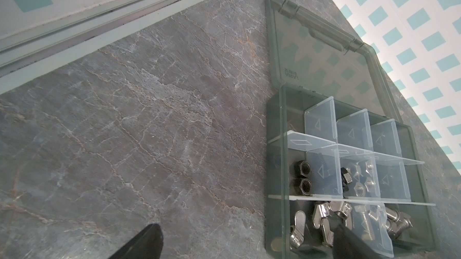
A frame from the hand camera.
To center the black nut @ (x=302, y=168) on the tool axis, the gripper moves 84 millimeters to the right and 60 millimeters down.
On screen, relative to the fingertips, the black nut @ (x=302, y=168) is higher.
